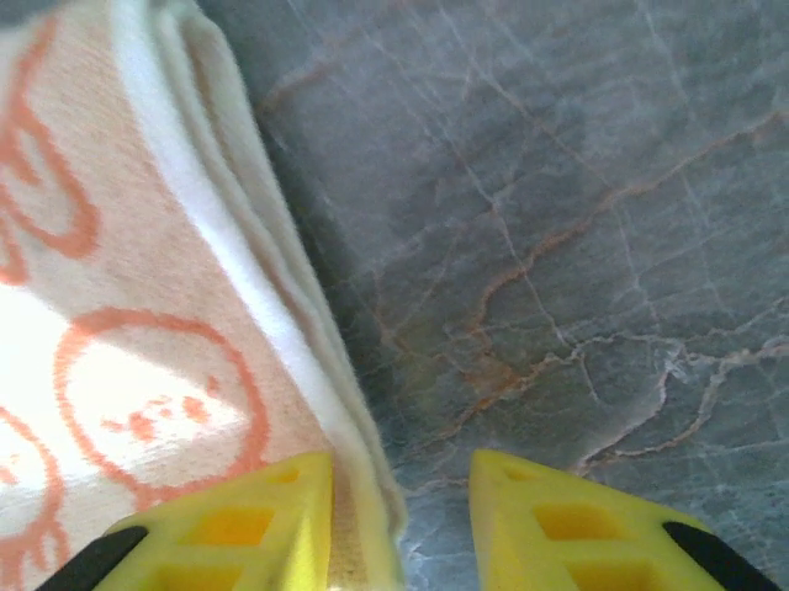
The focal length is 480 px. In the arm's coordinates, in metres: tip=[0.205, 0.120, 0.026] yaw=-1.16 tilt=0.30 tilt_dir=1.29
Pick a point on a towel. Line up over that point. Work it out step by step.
Towel: at (174, 360)
Going straight down, the gripper lands at: (416, 434)
Gap right in the image ~ -0.046 m
Gap up in the image ~ 0.019 m
Image right, in the arm's axes = (cos(yaw), sin(yaw)) = (cos(-1.16), sin(-1.16)) = (0.399, -0.917)
Image up, in the arm's axes = (-sin(yaw), cos(yaw)) = (0.917, 0.399)
Move = gap right * image right + gap up * image up = -0.046 * (0.399, -0.917) + 0.019 * (0.917, 0.399) = (-0.001, 0.050) m
Target = tip + move = (0.205, 0.120) + (-0.001, 0.050) = (0.204, 0.170) m
Length of the move = sqrt((-0.001)**2 + 0.050**2) = 0.050 m
Lined up before the move (within 0.02 m)? 0.050 >= 0.02, so no
